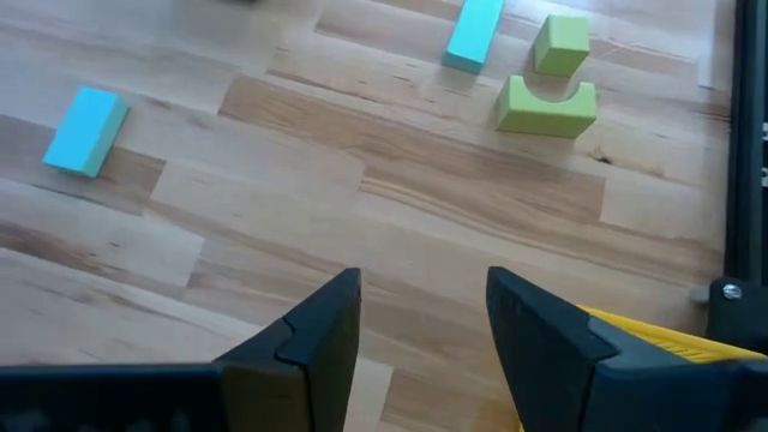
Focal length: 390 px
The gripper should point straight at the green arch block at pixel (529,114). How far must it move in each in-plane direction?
I'd say 85 mm to the right and 28 mm up.
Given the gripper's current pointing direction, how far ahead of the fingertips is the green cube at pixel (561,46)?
Approximately 209 mm.
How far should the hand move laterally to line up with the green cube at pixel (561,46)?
111 mm to the right or so.
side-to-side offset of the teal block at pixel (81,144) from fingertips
About 228 mm to the left, I think.
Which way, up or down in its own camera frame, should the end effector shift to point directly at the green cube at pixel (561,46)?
In the picture, up.
